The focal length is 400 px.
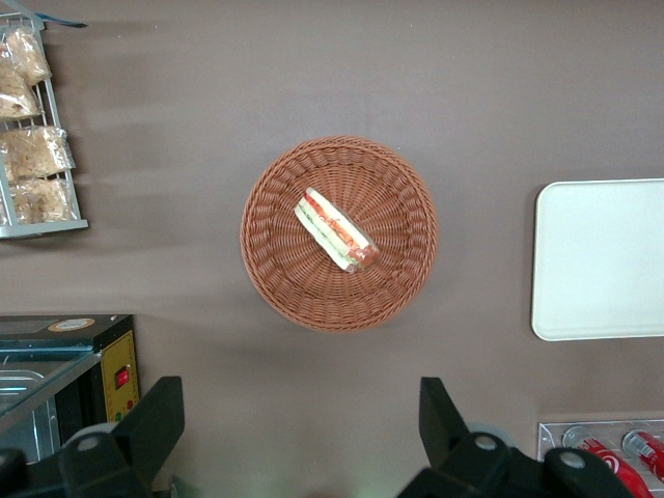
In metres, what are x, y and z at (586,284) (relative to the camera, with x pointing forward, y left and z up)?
(0.638, -0.402, -0.048)

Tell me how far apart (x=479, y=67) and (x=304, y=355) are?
51.3 centimetres

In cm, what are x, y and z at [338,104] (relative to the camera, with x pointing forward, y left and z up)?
(59.3, -0.6, 22.2)

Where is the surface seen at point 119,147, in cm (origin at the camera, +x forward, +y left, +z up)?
(59.4, 31.9, 15.8)

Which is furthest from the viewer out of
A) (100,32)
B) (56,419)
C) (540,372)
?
(540,372)

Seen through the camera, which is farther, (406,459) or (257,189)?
(406,459)

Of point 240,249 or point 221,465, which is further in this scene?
point 221,465

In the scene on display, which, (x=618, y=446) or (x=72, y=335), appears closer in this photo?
(x=72, y=335)

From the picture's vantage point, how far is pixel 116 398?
1.953 ft

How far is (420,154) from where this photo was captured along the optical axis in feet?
1.993

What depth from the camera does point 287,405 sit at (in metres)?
0.664

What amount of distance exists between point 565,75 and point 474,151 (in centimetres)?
17.0

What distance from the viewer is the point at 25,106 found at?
20.93 inches

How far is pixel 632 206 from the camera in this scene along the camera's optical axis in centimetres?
62.0

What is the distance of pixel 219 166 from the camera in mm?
604

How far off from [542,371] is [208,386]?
0.554 metres

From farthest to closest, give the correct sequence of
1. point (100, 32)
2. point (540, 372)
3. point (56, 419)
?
point (540, 372)
point (100, 32)
point (56, 419)

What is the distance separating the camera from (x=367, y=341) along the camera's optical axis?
2.134 feet

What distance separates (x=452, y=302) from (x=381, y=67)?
14.75 inches

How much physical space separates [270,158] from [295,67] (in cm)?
13.4

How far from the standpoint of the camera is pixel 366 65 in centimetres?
58.5

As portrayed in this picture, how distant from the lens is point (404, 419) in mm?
678

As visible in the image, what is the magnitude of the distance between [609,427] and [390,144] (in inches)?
23.74
